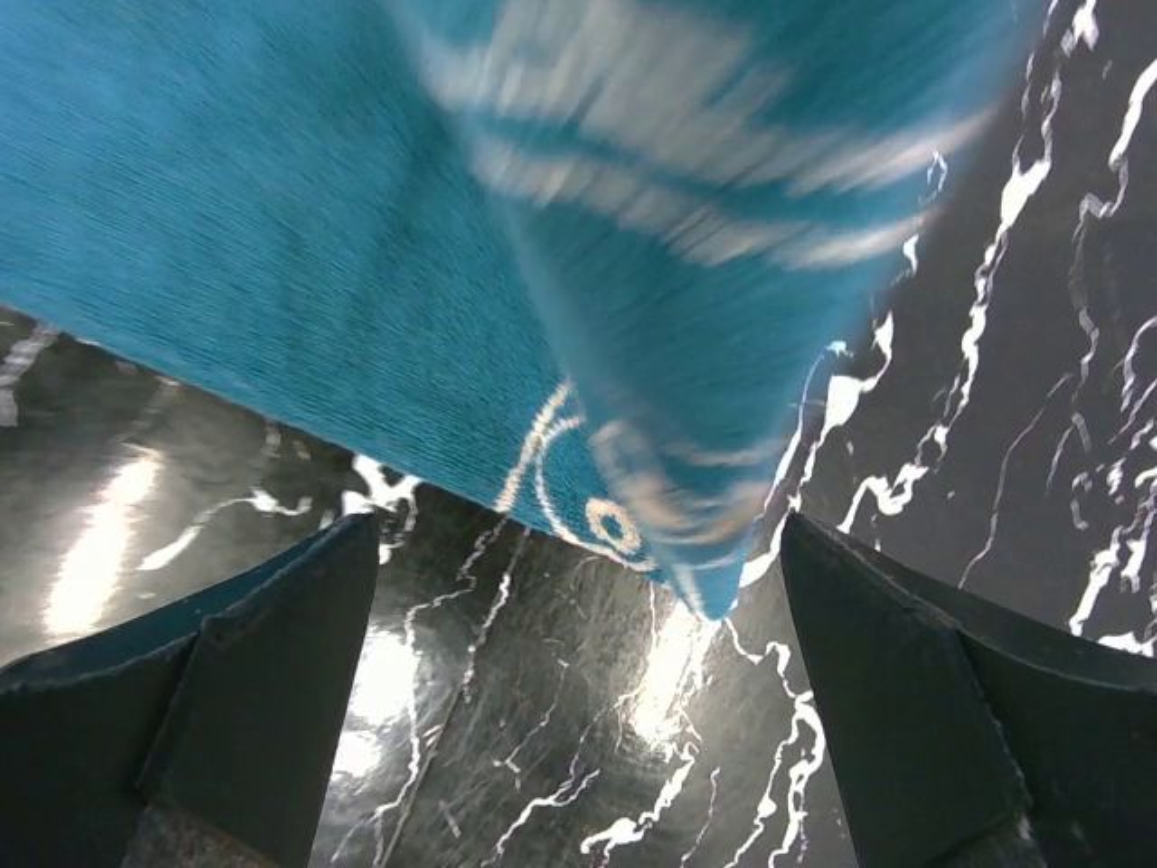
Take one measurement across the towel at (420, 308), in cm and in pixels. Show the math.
Physical span ≈ 26.5 cm
Endpoints: (17, 308), (866, 308)
Span in the image = 866 - 17 = 849 px
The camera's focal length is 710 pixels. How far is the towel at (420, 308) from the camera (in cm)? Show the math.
Distance from the camera = focal length × physical span / span in the image = 710 × 26.5 / 849 = 22.2 cm
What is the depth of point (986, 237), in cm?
26.8
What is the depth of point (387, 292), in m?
0.207
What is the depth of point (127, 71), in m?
0.191
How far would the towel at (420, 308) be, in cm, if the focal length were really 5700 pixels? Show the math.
Distance from the camera = focal length × physical span / span in the image = 5700 × 26.5 / 849 = 177.9 cm
